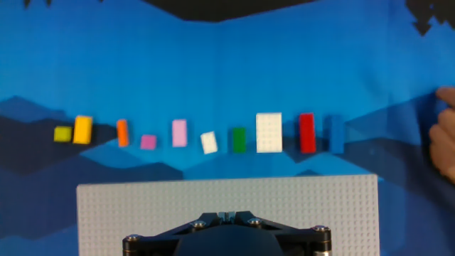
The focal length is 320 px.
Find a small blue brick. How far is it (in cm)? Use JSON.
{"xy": [337, 124], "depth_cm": 40.6}
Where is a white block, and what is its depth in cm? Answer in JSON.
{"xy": [269, 134], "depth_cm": 41.1}
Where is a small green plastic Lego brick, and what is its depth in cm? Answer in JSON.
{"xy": [239, 131], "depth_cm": 40.5}
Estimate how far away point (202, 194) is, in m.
0.415
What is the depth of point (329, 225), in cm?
41.2
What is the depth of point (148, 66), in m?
0.418
